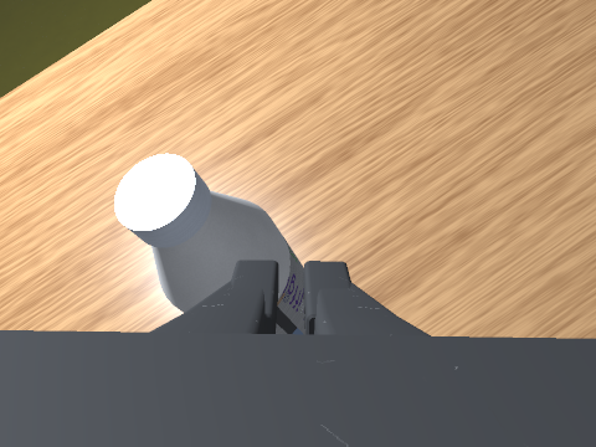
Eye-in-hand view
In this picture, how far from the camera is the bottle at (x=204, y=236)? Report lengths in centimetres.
17.5 cm, roughly.
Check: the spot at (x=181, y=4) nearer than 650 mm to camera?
yes
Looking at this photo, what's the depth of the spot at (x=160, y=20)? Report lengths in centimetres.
Roughly 49.8 cm.
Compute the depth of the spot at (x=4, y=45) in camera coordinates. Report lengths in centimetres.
The depth is 171.6 cm.
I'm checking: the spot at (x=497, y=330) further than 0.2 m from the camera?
yes
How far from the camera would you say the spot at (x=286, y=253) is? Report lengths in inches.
Depth: 8.4 in.
